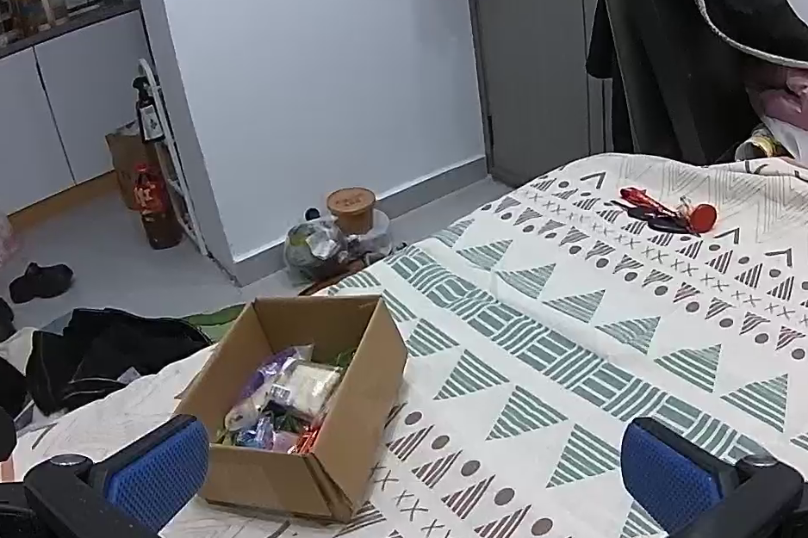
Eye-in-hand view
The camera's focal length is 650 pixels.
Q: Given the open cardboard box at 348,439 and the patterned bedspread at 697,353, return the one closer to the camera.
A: open cardboard box
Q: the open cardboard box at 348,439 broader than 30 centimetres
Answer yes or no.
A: no
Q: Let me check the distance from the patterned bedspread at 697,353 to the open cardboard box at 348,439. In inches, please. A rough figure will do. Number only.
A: 14
